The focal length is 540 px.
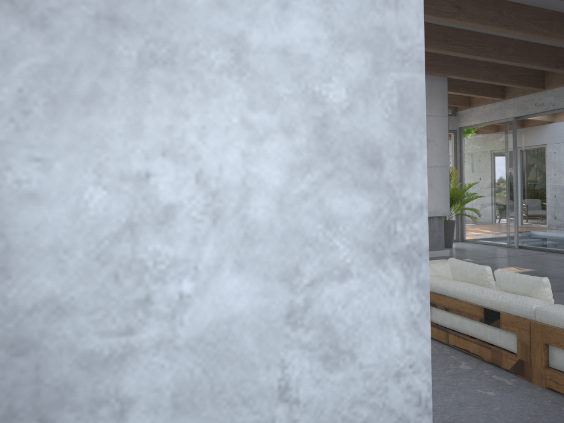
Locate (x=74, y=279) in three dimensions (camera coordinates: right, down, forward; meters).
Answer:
(-0.20, 0.07, 0.53)

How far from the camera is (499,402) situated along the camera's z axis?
10.8ft

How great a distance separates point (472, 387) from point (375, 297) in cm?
330

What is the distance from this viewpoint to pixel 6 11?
503mm

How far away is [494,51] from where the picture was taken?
330 inches

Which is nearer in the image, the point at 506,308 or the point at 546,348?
the point at 546,348

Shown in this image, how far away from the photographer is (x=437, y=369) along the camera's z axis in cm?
391

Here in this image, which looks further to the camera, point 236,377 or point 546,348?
point 546,348

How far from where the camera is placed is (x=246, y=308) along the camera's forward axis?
23.0 inches

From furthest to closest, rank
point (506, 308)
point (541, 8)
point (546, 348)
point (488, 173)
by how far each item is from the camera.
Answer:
point (488, 173) → point (541, 8) → point (506, 308) → point (546, 348)

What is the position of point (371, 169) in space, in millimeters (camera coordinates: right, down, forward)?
(105, -49, 629)

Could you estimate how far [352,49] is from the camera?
62 centimetres

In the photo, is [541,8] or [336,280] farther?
[541,8]

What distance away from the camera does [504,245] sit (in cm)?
1151

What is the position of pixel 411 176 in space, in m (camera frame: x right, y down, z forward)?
(0.16, -0.04, 0.65)

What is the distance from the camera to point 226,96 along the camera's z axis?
1.88 feet

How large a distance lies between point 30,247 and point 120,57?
0.21 metres

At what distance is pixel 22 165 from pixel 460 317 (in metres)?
4.26

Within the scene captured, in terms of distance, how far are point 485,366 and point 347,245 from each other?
3766 millimetres

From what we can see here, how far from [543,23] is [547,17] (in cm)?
12

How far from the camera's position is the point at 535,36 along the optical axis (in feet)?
23.7

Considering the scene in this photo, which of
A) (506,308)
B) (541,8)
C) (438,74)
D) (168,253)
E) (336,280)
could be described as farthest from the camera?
(438,74)

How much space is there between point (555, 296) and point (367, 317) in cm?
653
